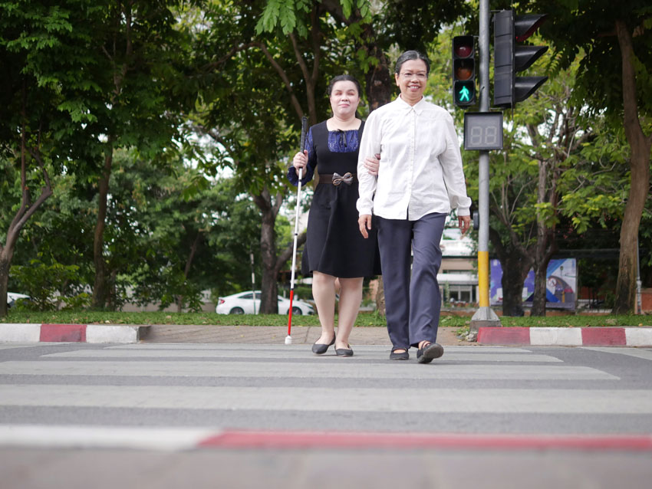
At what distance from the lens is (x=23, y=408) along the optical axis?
3.06 meters

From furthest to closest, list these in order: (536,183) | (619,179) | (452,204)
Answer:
(536,183) → (619,179) → (452,204)

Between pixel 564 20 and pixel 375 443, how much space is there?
11.4m

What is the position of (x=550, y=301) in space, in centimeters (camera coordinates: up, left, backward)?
(-252, -991, -3262)

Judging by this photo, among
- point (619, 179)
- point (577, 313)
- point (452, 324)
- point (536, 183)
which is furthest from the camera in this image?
point (577, 313)

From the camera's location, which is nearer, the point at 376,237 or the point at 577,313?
the point at 376,237

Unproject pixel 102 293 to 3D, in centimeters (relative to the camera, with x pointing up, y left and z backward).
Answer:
(-108, 486, -1606)

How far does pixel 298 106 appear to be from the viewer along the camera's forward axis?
1569 cm

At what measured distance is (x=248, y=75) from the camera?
1625 cm

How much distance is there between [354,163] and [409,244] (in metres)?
0.85

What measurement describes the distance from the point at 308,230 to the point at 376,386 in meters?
2.32

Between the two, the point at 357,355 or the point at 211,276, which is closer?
the point at 357,355

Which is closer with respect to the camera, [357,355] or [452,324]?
[357,355]

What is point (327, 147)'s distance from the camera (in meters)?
5.89

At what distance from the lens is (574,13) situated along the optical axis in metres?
12.2

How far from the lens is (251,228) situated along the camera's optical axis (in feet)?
98.9

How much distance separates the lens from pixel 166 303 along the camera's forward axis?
17359mm

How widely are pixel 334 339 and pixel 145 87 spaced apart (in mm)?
8526

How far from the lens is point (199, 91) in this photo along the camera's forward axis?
15156 millimetres

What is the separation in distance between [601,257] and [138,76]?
70.6ft

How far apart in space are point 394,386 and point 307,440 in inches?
61.0

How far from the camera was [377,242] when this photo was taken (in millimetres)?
5773

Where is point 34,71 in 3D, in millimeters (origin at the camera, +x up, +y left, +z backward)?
(2525, 4250, -10781)
